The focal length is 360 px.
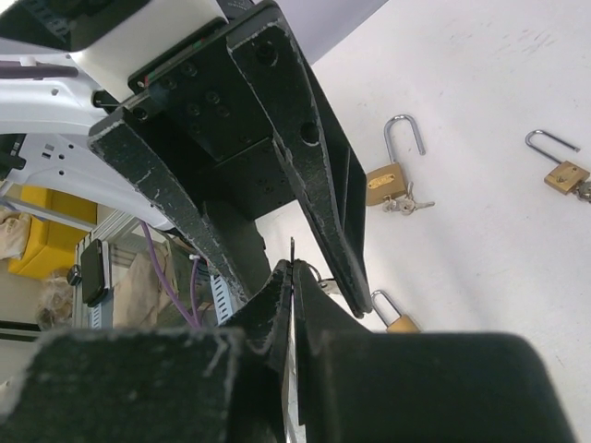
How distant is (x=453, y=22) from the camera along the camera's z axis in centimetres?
52.8

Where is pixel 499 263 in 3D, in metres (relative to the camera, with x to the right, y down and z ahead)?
(0.220, 0.043, 0.387)

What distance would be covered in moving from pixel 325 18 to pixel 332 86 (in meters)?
0.174

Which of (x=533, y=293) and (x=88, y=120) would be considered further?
(x=533, y=293)

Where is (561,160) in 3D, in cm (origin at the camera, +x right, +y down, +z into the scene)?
(28.8, -7.0, 38.7)

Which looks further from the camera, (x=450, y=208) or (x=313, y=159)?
(x=450, y=208)

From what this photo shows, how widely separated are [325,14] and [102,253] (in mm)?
732

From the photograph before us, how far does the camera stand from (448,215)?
0.437 m

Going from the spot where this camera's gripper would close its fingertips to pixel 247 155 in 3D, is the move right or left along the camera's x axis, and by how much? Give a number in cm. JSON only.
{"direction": "left", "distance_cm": 2.2}

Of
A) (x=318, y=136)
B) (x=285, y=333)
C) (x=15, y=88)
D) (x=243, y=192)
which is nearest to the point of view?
(x=285, y=333)

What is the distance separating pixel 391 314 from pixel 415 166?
199mm

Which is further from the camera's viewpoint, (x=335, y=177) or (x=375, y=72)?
(x=375, y=72)

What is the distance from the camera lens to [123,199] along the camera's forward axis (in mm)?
465

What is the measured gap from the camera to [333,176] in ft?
0.545

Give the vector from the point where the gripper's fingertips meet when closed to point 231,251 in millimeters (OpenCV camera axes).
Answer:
(-29, -5, 15)

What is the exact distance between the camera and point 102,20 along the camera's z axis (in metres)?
0.125

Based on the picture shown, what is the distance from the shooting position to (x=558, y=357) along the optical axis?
0.333 metres

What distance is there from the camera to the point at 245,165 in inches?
7.11

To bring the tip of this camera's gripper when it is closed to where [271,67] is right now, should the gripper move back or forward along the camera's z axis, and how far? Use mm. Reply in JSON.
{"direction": "back", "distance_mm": 23}

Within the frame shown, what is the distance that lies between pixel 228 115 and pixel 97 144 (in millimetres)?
54

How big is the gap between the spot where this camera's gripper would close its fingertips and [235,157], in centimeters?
6.3

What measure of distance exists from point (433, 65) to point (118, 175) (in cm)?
46.5

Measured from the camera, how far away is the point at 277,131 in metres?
0.138

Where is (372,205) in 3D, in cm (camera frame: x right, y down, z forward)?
(10.5, -2.6, 49.9)

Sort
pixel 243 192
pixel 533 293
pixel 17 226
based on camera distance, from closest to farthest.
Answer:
1. pixel 243 192
2. pixel 533 293
3. pixel 17 226

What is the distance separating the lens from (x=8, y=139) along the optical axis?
0.372 meters

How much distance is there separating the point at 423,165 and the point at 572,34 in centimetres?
22.4
